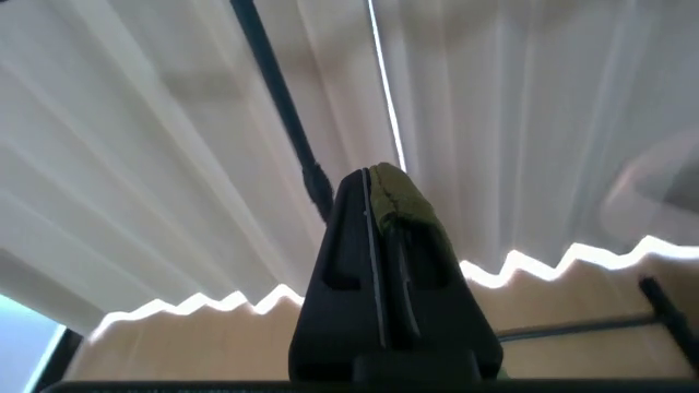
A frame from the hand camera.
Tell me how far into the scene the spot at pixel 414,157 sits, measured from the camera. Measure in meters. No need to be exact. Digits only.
0.78
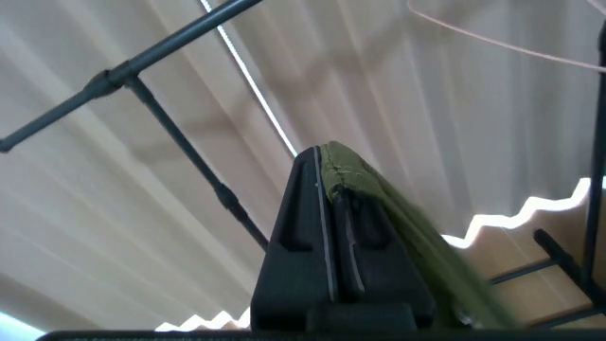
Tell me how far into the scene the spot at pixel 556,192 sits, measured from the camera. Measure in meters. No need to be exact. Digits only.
1.08
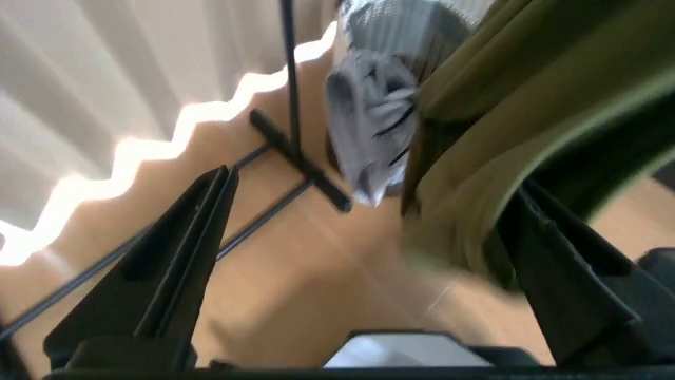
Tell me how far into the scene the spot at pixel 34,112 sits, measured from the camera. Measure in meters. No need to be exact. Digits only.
0.64
